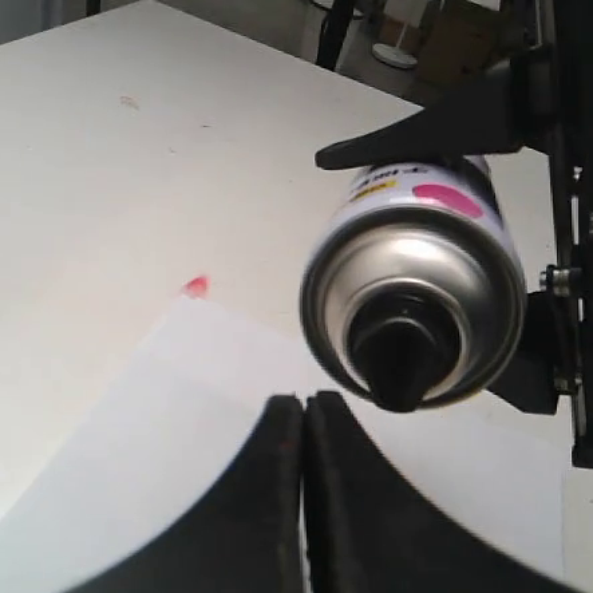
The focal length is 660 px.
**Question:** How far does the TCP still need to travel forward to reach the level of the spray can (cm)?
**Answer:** The spray can: 4.3 cm.

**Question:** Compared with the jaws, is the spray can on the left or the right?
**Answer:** Right, that's it.

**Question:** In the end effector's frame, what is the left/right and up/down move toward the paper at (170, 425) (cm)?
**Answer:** Go 6.2 cm to the left and 9.9 cm down.

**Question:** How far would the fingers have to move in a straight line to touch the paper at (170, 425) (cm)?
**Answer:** I'd put it at 20.8 cm.

